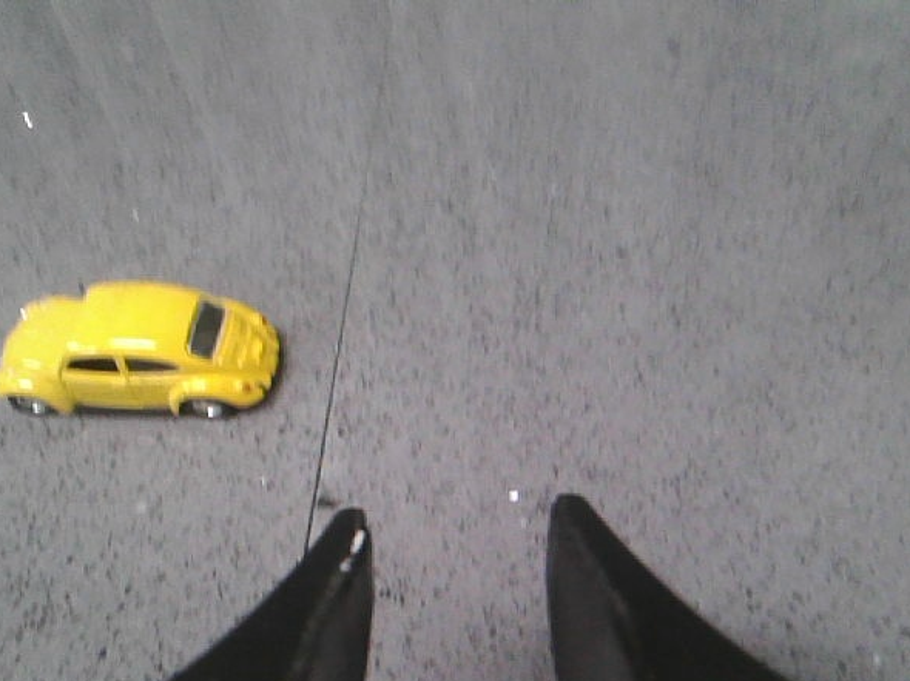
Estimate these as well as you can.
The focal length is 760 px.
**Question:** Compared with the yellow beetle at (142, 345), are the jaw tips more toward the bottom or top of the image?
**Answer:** bottom

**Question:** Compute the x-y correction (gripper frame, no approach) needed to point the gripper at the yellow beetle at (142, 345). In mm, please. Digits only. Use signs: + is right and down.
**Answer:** -118, 24

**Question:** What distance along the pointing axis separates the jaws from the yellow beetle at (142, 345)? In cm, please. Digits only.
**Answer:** 16.1

